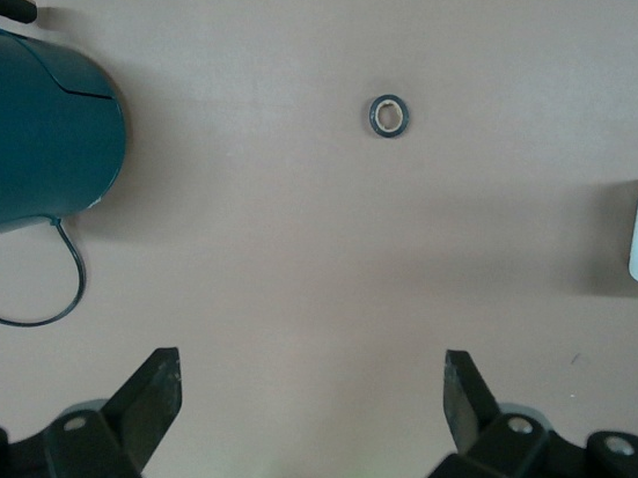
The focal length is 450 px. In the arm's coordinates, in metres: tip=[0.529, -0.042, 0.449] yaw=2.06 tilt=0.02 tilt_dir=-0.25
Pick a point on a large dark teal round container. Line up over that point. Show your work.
Large dark teal round container: at (30, 140)
Going straight down, the gripper lands at: (339, 219)
Gap right in the image ≈ -0.285 m
Gap up in the image ≈ 0.105 m
Image right, in the arm's axes = (cos(yaw), sin(yaw)) = (cos(2.06), sin(2.06)) = (-0.470, 0.883)
Image up, in the arm's axes = (-sin(yaw), cos(yaw)) = (-0.883, -0.470)
Move = gap right · image right + gap up · image up = -0.285 · (-0.470, 0.883) + 0.105 · (-0.883, -0.470) = (0.041, -0.301) m
New position = tip + move = (0.529, -0.042) + (0.041, -0.301) = (0.570, -0.343) m
Distance to move = √(0.041² + (-0.301)²) = 0.304 m
Lined up before the move (within 0.02 m)? 0.304 ≥ 0.02, so no
